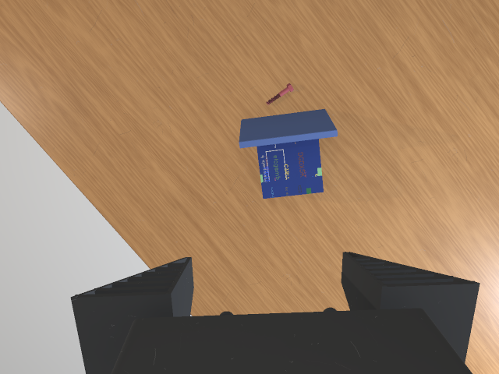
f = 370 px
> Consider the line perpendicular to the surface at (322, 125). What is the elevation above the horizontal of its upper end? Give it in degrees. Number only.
19
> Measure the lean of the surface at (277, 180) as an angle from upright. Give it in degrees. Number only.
90
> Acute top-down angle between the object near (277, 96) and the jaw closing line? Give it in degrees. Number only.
33
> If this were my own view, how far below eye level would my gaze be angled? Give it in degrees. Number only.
80
